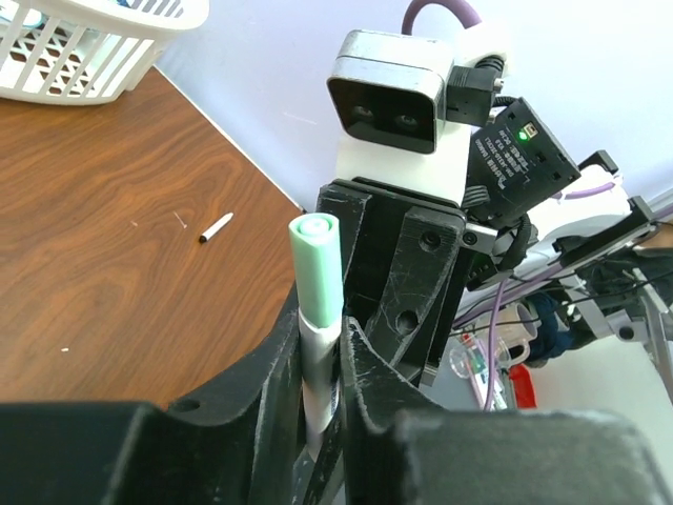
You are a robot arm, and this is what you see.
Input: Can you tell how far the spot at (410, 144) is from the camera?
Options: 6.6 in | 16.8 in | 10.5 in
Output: 6.6 in
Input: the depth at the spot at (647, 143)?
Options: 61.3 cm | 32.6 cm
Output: 61.3 cm
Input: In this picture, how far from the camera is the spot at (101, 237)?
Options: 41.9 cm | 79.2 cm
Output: 41.9 cm
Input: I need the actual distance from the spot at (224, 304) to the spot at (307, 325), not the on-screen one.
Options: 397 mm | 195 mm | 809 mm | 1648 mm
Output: 397 mm
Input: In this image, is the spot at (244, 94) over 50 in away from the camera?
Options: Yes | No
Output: No
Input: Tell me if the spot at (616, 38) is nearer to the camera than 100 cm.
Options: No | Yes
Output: Yes
